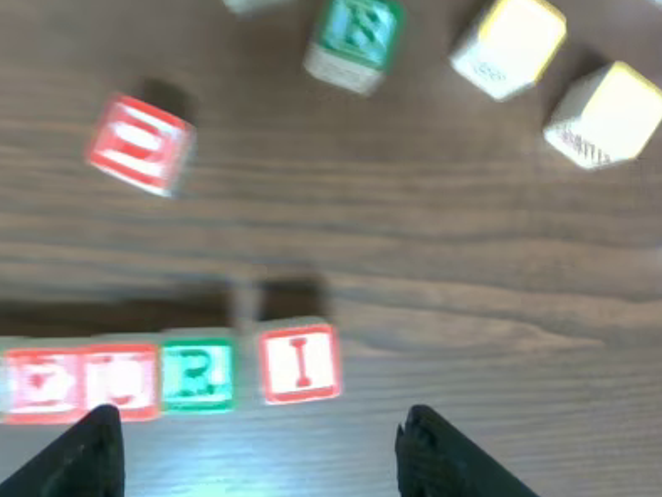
the yellow-topped cube at (612, 108), width
Report lengths in centimeters.
=> My estimate is 4.0 cm.
Estimate the distance from the camera to the yellow-topped cube at (612, 108). Report lengths in centimeters.
=> Roughly 23.1 cm.
